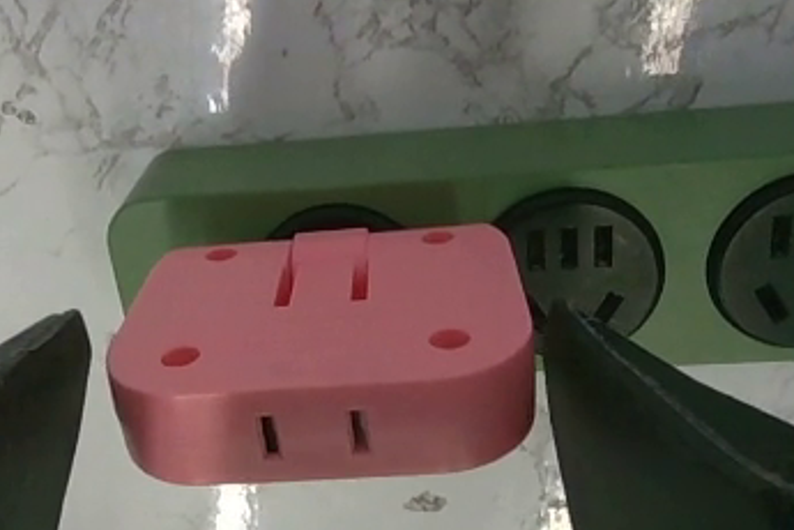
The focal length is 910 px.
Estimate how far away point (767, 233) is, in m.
0.167
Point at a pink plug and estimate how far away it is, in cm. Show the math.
Pixel: (337, 356)
Endpoints: (108, 367), (531, 344)
Apparent size = √((531 - 108)² + (367 - 344)²) = 424 px
Real size ≈ 6.2 cm
Depth = focal length × real size / apparent size = 910 × 6.2 / 424 = 13.3 cm
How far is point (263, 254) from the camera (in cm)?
16.5
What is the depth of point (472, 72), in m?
0.193
